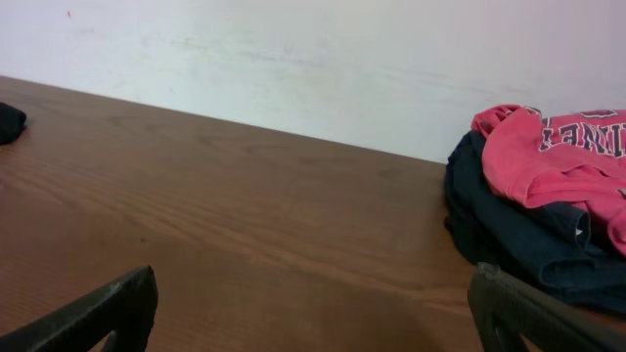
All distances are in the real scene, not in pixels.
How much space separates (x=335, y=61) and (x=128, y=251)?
438 millimetres

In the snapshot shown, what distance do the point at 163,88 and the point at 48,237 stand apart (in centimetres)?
43.0

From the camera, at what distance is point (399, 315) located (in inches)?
11.71

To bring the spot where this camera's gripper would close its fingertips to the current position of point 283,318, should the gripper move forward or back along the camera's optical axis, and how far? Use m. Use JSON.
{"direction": "forward", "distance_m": 0.187}

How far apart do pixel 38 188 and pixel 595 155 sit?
2.216 feet

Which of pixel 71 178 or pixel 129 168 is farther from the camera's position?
pixel 129 168

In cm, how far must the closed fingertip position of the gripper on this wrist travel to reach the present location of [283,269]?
24.8

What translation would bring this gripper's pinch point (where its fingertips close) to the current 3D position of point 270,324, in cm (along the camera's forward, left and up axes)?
(18.1, 3.4, -9.6)

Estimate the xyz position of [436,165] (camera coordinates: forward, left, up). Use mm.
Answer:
(588, -235, 16)

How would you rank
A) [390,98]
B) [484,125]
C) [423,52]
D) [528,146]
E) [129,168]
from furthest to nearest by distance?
[390,98], [423,52], [129,168], [484,125], [528,146]

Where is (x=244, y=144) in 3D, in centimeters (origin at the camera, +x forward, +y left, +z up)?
(58.4, 12.1, 5.6)

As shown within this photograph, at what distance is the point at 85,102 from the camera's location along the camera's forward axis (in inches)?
27.01

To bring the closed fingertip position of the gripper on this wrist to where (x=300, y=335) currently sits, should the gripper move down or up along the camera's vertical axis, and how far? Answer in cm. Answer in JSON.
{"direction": "down", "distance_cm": 10.3}

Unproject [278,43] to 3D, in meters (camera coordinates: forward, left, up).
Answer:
(0.578, 0.058, 0.239)

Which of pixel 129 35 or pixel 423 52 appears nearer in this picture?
pixel 423 52

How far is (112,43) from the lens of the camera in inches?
26.16

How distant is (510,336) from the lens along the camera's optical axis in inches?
3.22

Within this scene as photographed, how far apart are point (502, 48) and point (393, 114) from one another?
0.194 metres

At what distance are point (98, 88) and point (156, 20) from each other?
24.2cm

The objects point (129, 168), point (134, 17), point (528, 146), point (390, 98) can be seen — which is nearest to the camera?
point (528, 146)

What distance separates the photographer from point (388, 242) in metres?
0.386

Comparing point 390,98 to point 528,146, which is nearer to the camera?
point 528,146

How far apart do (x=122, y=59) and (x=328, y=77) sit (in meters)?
0.451

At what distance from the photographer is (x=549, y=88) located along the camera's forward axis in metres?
0.502

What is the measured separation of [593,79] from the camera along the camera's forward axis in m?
0.482

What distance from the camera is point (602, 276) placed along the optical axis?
11.07 inches

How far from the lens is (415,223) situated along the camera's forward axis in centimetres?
42.6
